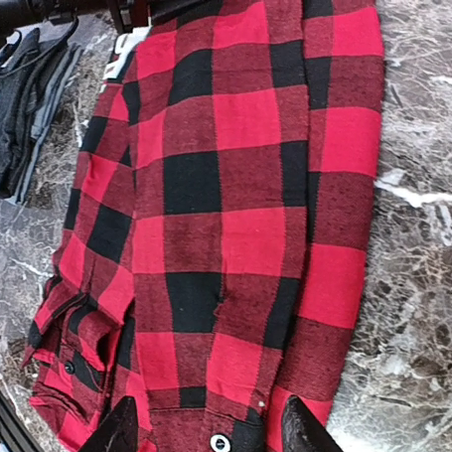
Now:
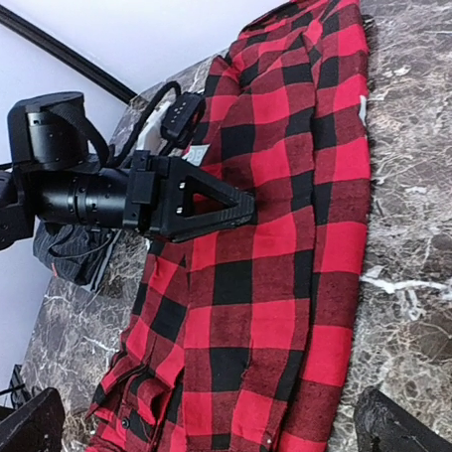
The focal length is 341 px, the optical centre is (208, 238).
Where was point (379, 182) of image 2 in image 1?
[395, 64]
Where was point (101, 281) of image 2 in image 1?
[28, 191]
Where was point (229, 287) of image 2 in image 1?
[187, 189]
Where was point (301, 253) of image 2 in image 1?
[291, 145]
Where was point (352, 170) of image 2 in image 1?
[358, 44]
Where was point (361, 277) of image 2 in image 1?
[375, 182]
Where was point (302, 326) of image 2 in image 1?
[296, 244]
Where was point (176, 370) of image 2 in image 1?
[124, 301]
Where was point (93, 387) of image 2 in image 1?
[29, 321]
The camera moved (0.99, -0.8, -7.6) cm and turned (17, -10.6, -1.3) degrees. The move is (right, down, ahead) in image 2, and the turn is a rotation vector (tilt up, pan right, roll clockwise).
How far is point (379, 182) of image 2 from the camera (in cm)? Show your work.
Same point in image 1: (395, 64)
Lens distortion: too large to triangulate
Depth ≈ 23.8 cm
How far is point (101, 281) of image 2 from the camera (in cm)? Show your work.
Same point in image 1: (28, 191)
Lens distortion: too large to triangulate
Depth ≈ 49.5 cm
